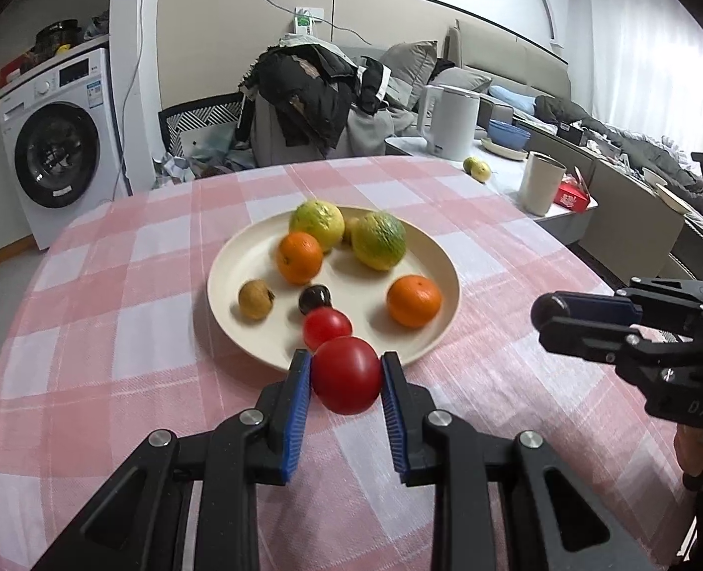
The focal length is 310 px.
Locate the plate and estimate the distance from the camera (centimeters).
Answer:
(354, 296), 24.6 centimeters

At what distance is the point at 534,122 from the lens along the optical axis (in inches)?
44.62

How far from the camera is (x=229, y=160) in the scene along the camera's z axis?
1455 mm

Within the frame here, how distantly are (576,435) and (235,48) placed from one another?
1.97 m

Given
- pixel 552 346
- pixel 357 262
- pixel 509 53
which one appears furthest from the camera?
pixel 509 53

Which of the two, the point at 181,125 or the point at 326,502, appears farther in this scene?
the point at 181,125

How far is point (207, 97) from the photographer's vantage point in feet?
4.48

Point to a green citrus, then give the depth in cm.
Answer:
[379,241], 24.6 cm

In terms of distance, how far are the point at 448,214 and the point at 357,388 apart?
320 mm

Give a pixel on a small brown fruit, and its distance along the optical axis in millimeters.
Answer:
(255, 298), 206 millimeters

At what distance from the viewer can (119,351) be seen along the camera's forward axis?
0.607ft

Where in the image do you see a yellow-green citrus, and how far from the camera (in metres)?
[317,222], 0.254 metres

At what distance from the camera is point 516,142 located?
94.4 centimetres

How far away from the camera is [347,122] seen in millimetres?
1108

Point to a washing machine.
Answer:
(57, 149)

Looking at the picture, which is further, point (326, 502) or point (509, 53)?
point (509, 53)

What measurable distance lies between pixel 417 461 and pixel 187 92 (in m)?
1.92

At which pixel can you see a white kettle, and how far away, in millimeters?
[450,122], 769 millimeters

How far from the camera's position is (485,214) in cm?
38.5

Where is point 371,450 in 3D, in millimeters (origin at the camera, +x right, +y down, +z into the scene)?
(12, 95, 157)

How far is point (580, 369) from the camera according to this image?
20.0 cm

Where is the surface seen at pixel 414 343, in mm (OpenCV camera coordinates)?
(45, 41, 212)

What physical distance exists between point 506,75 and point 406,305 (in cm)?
275.4
